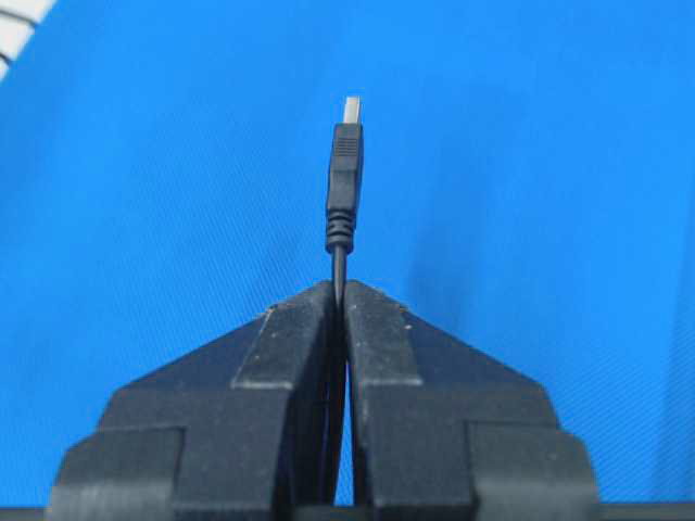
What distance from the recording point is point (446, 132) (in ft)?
0.79

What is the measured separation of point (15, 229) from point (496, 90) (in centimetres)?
16.9

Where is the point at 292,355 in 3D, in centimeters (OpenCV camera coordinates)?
(-0.7, 1.2, 9.6)

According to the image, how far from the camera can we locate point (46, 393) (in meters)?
0.20

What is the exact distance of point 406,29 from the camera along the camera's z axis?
26.2cm

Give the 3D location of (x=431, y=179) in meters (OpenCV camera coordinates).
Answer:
(0.029, -0.030, 0.234)

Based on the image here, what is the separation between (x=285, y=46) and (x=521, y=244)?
0.373ft

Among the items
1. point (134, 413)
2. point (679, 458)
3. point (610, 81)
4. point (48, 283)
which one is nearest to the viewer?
point (134, 413)

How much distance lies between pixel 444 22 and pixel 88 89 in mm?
133

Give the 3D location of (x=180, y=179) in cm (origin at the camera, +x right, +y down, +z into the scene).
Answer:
(-5.4, -3.0, 23.6)

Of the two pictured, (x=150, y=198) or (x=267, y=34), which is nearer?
(x=150, y=198)

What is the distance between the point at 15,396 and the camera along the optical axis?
204mm

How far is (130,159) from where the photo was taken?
0.24m

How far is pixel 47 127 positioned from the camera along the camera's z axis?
24.6cm

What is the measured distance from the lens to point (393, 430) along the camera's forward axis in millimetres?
72

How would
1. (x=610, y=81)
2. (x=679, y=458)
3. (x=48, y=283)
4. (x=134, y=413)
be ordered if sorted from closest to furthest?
(x=134, y=413) < (x=679, y=458) < (x=48, y=283) < (x=610, y=81)

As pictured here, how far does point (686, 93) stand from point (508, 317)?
0.361 feet

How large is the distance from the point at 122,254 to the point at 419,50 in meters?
0.13

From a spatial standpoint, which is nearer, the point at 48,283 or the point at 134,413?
the point at 134,413

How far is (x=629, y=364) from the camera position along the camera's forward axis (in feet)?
0.68

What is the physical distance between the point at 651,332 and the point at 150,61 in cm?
19.4

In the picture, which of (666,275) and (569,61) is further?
(569,61)

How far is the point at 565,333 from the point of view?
0.21 meters
